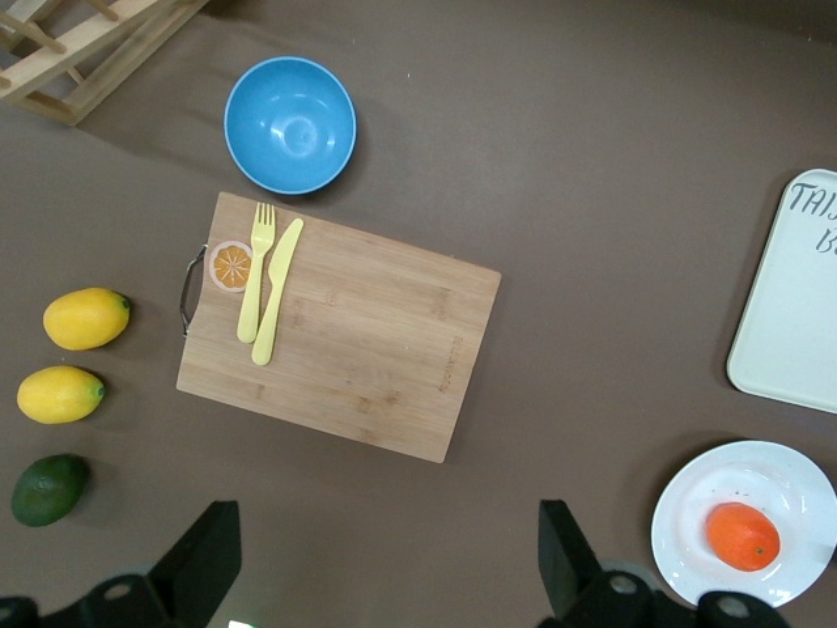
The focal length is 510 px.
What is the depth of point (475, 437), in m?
0.615
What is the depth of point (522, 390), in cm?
60.7
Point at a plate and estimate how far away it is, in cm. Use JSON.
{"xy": [765, 476], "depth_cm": 61.4}
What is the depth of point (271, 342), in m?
0.580
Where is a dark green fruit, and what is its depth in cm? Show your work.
Pixel: (50, 487)
Opposite edges: (21, 475), (76, 502)
Size in the image = sqrt((76 - 21)**2 + (502 - 475)**2) = 61 px
Real size ~ 6.6 cm
Distance = focal length * real size / size in the image = 510 * 6.6 / 61 = 55.2 cm
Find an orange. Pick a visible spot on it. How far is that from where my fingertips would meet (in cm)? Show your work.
Where the fingertips would meet: at (391, 511), depth ~ 16.4 cm
Orange: at (742, 537), depth ~ 57.9 cm
Forward = object depth - fingertip depth = 57.9 - 16.4 = 41.5 cm
Right of the fingertips ~ 37.8 cm
Down from the fingertips ~ 18.8 cm
Straight-line distance = sqrt(forward**2 + right**2 + down**2) = sqrt(41.5**2 + 37.8**2 + 18.8**2) = 59.2 cm
